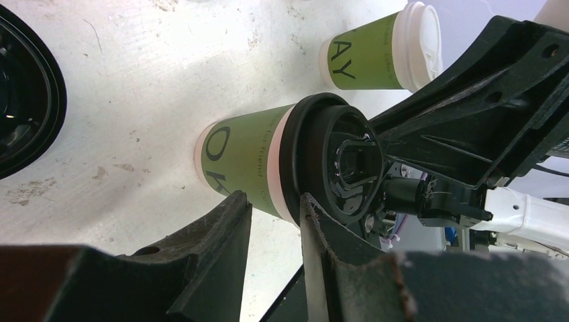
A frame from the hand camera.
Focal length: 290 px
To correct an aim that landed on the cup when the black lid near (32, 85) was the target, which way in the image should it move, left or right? left
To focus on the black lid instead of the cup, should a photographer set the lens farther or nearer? nearer
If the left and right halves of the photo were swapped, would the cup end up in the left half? yes
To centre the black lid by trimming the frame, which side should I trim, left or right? right
